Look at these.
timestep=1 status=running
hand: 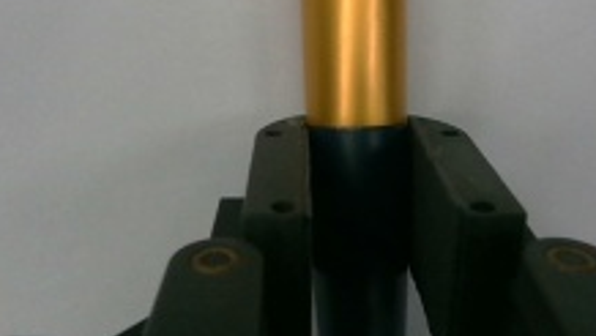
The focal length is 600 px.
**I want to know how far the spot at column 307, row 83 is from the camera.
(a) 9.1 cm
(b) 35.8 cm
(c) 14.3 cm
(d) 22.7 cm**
a

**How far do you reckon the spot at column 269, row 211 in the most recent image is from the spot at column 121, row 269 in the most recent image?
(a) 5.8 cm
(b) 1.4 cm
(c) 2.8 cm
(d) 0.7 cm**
a

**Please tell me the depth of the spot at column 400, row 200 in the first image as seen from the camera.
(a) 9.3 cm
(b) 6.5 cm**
a

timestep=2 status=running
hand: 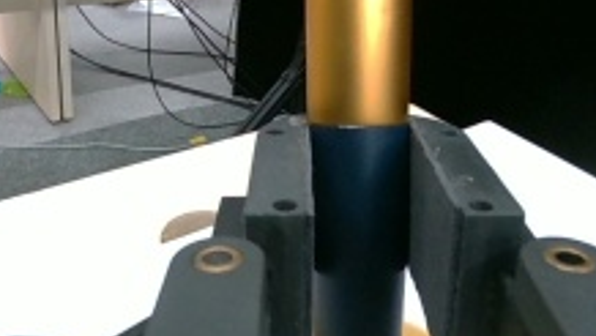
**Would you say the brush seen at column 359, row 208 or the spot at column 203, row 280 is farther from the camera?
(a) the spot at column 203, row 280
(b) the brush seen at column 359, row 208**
b

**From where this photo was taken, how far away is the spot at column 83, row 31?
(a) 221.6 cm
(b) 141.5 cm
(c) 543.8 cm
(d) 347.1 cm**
a

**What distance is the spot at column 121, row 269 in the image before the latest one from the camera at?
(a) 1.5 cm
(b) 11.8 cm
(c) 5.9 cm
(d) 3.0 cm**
b

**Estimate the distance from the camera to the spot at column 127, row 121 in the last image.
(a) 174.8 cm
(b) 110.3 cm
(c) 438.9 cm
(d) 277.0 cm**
a

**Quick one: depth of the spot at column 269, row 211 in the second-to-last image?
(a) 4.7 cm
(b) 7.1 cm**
b

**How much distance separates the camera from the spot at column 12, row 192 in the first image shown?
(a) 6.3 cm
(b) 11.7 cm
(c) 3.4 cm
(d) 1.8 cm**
b

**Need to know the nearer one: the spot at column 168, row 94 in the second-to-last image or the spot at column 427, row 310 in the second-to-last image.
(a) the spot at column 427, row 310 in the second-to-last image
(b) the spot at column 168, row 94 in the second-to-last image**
a

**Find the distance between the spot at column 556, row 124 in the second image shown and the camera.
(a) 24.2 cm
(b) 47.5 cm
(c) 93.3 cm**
c

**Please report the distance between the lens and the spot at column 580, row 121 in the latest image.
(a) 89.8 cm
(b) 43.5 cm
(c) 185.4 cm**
a

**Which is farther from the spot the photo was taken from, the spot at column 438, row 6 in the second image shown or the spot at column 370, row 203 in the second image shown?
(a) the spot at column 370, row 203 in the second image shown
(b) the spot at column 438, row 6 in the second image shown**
b

